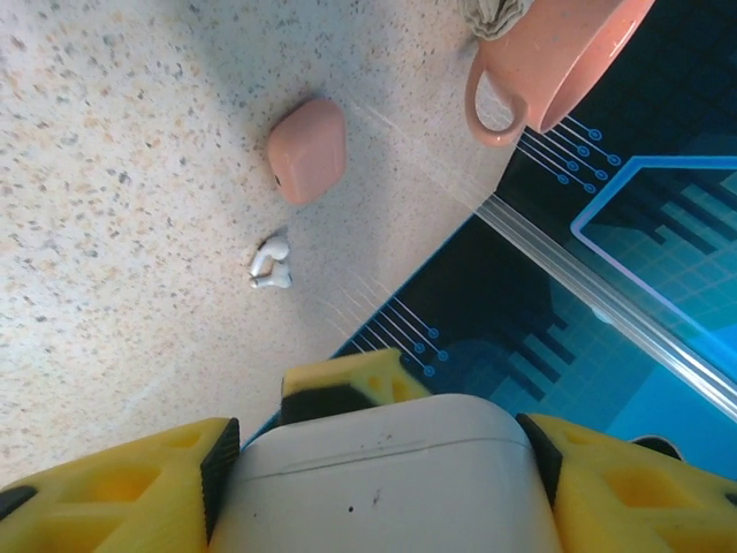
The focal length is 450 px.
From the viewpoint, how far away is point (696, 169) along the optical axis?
0.510 metres

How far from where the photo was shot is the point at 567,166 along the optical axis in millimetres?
652

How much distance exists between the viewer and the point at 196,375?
0.357 metres

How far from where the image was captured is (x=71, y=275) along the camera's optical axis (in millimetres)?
185

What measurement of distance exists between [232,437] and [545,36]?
0.918 feet

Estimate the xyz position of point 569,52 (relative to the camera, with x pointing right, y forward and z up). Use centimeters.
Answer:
(11.6, 25.7, 12.9)

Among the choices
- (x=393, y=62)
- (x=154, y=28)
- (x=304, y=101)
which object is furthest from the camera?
(x=393, y=62)

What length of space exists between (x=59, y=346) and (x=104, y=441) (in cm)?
14.1

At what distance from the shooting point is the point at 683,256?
616 millimetres

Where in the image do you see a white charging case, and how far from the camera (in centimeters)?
(381, 484), 6.9 centimeters

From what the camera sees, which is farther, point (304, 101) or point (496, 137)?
point (496, 137)

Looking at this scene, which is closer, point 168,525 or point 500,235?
point 168,525

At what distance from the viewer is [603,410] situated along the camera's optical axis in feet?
2.458

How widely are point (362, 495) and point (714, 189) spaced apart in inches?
24.06

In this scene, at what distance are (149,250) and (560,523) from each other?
20.2 cm

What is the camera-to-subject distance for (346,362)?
0.102 meters

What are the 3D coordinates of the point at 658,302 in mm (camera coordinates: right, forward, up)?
(473, 725, -43)

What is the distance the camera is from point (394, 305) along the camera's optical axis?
81.7cm

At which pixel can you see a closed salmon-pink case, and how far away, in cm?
[308,148], 21.7 cm
